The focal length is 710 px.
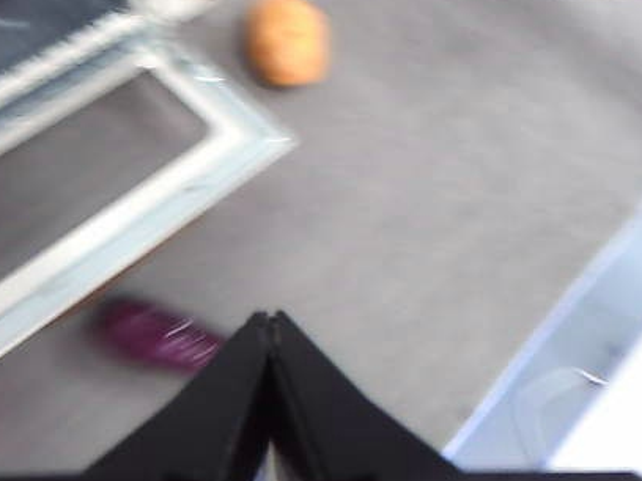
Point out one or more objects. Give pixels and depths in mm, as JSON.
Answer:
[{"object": "potato", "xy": [287, 36], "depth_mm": 568}]

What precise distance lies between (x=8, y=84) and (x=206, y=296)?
0.210m

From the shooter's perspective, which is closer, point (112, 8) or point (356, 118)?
point (112, 8)

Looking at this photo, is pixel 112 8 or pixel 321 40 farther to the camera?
pixel 321 40

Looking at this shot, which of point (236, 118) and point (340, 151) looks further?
point (340, 151)

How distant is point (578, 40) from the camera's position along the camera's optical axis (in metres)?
0.717

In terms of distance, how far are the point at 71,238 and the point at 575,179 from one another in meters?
0.427

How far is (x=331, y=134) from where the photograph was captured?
60.6 centimetres

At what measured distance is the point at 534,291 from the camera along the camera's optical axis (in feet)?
1.913

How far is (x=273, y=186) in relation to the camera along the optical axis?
0.572 metres

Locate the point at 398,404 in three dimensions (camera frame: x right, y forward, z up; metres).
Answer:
(0.054, 0.520, -0.116)

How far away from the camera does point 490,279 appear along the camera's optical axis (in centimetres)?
57.9

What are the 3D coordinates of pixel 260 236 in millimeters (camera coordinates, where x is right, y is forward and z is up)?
(-47, 551, 3)

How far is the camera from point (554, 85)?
0.684 metres

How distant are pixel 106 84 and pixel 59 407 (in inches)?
10.27

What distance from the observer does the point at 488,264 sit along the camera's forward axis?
58.4 cm

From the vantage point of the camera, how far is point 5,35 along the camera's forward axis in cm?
54.1

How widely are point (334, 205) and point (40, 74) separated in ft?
0.813
